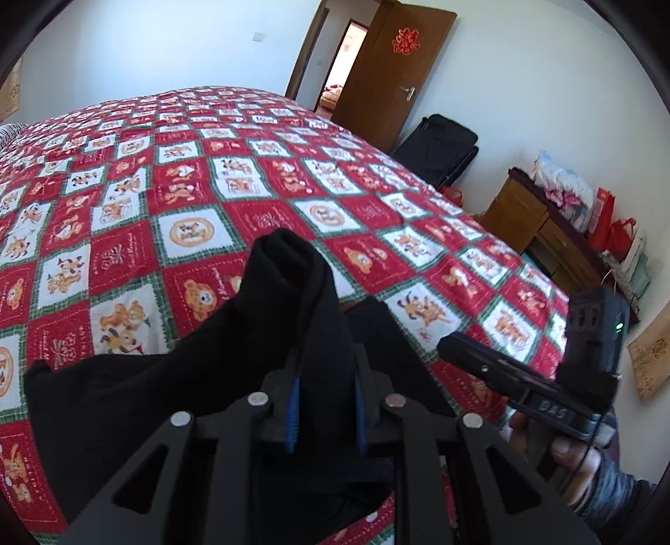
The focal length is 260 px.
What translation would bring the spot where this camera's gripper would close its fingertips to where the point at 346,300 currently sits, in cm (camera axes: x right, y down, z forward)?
(1.9, -2.0, 13.0)

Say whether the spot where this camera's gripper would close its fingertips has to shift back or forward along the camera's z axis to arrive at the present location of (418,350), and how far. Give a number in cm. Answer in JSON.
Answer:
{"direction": "forward", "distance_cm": 11.2}

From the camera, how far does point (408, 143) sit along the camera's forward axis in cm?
192.6

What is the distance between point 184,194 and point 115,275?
15.9cm

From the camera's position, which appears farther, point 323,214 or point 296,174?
point 296,174

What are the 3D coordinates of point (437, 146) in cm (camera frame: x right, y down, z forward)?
(91.9, -116.7, 176.4)

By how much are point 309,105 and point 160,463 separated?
4.568 meters

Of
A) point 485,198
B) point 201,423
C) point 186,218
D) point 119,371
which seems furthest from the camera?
point 485,198

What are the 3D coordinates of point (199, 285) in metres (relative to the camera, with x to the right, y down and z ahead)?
(-0.117, 0.000, 0.212)

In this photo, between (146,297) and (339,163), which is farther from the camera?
(339,163)

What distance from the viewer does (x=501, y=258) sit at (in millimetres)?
406

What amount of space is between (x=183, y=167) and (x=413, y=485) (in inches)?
17.91

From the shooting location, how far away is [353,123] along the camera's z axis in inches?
94.76

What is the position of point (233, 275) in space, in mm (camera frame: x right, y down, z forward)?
(-90, -10, 232)

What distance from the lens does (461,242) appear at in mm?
410

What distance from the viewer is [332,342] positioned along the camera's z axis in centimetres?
9.7

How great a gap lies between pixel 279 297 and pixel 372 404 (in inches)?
2.52

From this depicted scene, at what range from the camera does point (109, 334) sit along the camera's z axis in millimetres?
153

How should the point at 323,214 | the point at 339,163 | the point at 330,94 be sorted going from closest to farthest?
the point at 323,214 < the point at 339,163 < the point at 330,94

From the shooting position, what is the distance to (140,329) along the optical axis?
166mm

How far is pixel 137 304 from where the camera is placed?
0.587ft

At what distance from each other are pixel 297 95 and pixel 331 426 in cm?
438.4

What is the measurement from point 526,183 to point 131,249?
1.606m

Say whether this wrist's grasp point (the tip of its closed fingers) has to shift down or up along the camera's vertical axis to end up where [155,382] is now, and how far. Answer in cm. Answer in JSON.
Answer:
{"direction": "down", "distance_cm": 2.1}

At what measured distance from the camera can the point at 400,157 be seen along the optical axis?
1.964 meters

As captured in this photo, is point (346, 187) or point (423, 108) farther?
point (423, 108)

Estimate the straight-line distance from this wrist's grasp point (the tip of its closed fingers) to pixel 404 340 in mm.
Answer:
115
